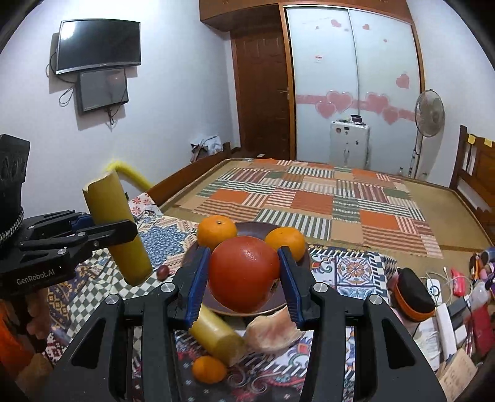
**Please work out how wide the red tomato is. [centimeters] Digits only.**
4.0

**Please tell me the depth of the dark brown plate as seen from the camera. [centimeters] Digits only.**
35.3

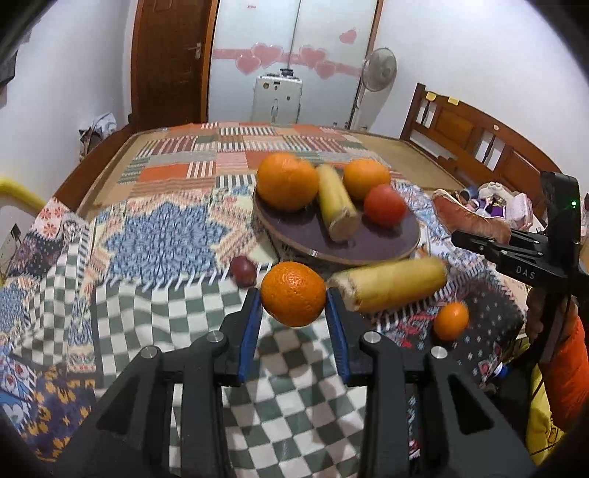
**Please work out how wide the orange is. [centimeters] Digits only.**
3.5

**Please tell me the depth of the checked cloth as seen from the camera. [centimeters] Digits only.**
13.6

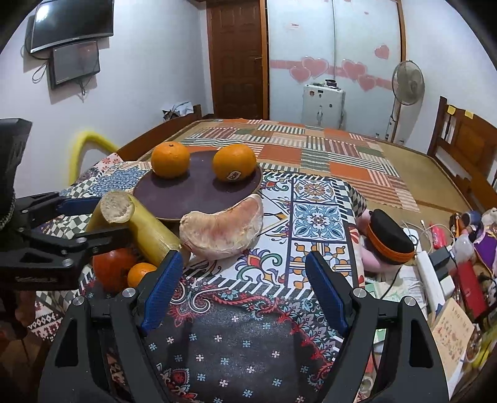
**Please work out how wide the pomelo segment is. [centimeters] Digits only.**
4.6

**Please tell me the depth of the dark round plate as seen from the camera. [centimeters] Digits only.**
27.4

